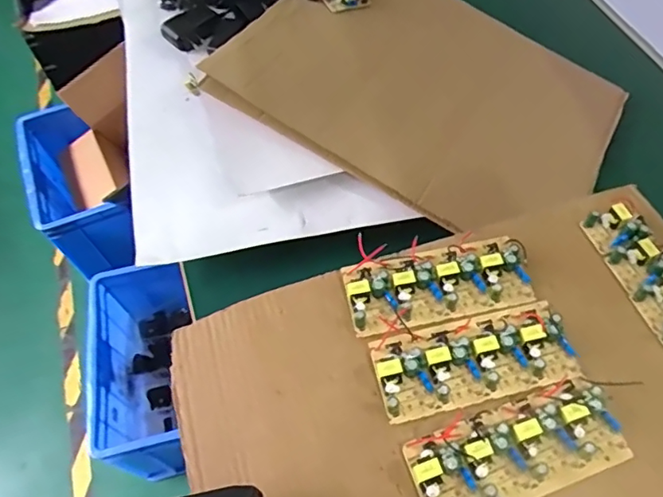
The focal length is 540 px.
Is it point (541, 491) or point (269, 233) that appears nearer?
point (541, 491)

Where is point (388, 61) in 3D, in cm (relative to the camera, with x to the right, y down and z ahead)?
(7.8, -25.2, 72.4)

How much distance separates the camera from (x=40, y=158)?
1.50 metres

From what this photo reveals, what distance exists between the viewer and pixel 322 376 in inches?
14.99

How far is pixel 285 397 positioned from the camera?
0.38 m

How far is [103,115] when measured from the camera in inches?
58.54

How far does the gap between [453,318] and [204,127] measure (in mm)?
425

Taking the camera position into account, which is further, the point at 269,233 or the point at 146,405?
the point at 146,405

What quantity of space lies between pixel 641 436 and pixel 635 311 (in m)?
0.09

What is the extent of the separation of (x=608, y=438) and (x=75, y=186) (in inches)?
61.40

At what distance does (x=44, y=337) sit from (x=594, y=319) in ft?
4.54

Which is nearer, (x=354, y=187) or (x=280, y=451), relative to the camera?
(x=280, y=451)

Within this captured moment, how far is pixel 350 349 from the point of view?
0.39m

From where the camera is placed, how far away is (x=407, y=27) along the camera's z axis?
745mm

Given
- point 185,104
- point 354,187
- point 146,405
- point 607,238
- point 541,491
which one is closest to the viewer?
point 541,491

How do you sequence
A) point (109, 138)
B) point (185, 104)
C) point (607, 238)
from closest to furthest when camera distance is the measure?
point (607, 238) → point (185, 104) → point (109, 138)

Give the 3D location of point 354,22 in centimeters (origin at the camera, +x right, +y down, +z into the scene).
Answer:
(3.3, -31.7, 75.7)

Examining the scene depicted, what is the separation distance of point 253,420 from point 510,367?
184 millimetres

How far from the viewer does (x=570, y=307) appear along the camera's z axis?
1.288ft

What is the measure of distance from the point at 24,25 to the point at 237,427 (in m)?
1.76

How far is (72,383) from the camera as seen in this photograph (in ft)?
4.34

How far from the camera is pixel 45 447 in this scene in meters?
1.28

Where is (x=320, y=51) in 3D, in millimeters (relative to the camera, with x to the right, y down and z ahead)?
(-14, -256, 701)
